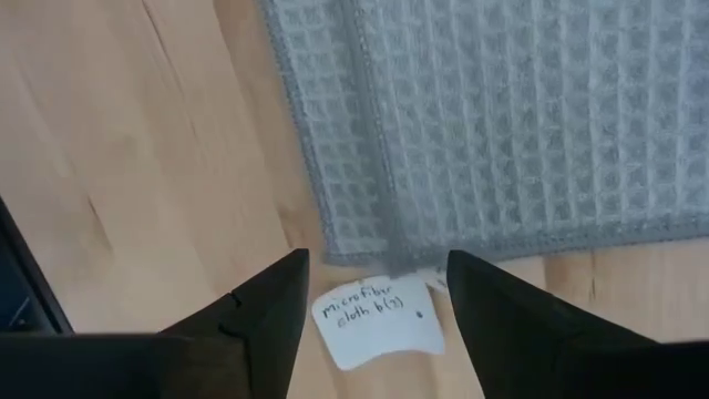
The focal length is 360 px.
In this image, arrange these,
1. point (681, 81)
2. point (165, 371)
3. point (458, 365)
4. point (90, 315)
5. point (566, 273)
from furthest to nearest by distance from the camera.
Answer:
point (90, 315)
point (458, 365)
point (566, 273)
point (681, 81)
point (165, 371)

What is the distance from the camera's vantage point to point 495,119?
0.376 feet

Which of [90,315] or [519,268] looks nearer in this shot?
[519,268]

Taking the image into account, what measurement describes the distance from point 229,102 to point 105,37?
57mm

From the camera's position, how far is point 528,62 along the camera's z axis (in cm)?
10.7

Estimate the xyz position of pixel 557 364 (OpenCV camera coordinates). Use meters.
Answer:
(0.035, 0.028, 0.061)

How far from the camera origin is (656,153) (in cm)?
10.7

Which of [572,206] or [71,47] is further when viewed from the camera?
[71,47]

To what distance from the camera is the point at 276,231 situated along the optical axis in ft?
0.490

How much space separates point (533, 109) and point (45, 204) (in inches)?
8.78

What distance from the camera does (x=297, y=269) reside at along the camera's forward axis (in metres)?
0.088

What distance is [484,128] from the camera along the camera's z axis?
0.116 meters

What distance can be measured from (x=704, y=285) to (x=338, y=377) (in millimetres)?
143

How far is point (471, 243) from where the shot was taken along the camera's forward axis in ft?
0.427

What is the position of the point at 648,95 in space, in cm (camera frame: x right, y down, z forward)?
(8.6, -3.0, 10.2)

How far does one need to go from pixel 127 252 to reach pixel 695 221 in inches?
8.93

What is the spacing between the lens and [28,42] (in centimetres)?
14.9

